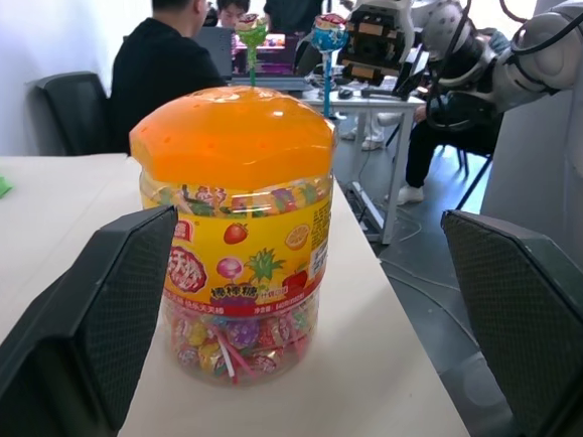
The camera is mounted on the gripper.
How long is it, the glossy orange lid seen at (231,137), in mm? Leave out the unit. 125
